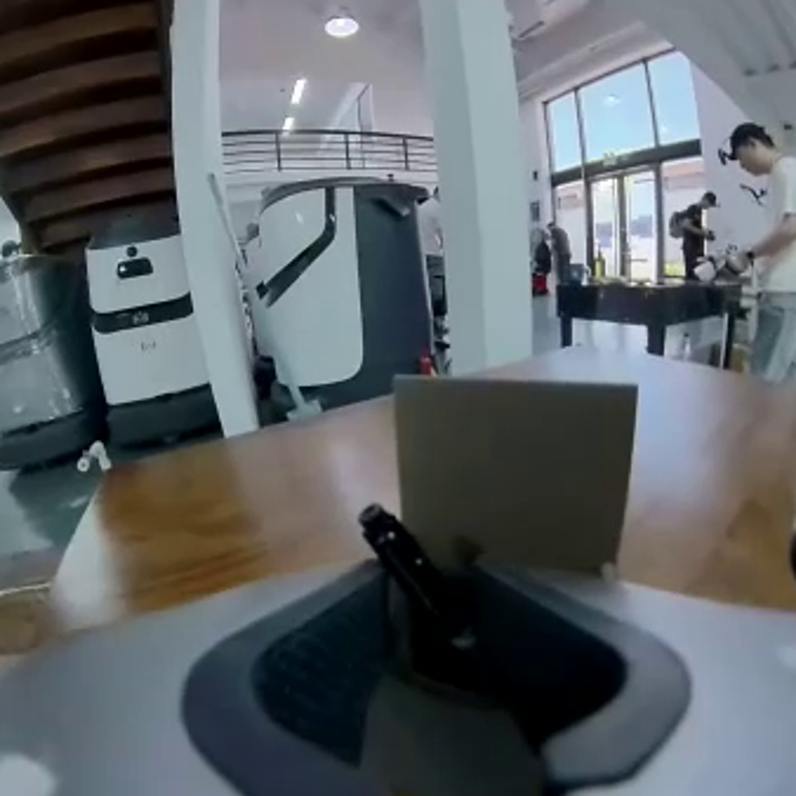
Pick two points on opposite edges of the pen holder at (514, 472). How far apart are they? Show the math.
Actual span ≈ 8.1 cm
Opposite edges: (398, 470), (629, 477)
Apparent span = sqrt((629 - 398)^2 + (477 - 470)^2) = 231 px
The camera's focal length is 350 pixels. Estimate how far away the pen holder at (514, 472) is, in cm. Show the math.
Depth = focal length * actual span / apparent span = 350 * 8.1 / 231 = 12.3 cm
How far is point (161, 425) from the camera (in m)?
1.470
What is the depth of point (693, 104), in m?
3.973
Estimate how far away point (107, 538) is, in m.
0.269
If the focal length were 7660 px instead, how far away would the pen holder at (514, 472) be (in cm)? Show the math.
Depth = focal length * actual span / apparent span = 7660 * 8.1 / 231 = 268.6 cm
